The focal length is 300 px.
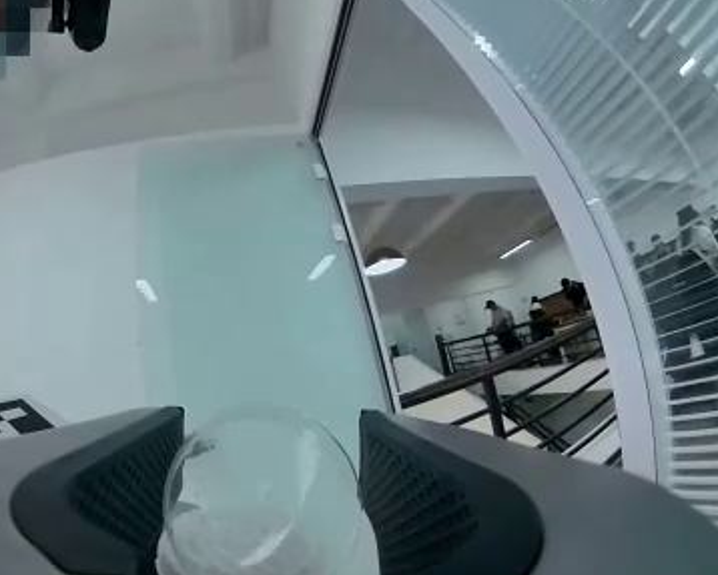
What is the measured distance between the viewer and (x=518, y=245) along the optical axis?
6373mm

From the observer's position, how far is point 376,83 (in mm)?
1877

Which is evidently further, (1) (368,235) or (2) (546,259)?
(2) (546,259)

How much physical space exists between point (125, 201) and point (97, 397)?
0.83 meters

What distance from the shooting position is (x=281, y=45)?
4.974 ft

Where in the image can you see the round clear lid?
(259, 489)

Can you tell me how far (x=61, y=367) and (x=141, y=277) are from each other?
48.1 cm

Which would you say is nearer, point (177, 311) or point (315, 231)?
point (177, 311)

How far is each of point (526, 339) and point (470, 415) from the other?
5.18 m

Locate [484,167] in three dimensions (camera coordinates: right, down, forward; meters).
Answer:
(0.928, -0.837, 2.106)

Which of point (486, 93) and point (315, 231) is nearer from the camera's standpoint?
point (486, 93)

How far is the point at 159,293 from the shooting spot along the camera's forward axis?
971 millimetres

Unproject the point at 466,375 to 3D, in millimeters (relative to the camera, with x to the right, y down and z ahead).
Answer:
(588, 473, 1649)

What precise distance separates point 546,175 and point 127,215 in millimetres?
1388

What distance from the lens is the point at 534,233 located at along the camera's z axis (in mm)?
6352

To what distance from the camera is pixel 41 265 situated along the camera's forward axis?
808 mm

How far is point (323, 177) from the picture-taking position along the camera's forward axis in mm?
1383

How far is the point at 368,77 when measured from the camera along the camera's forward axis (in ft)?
6.07
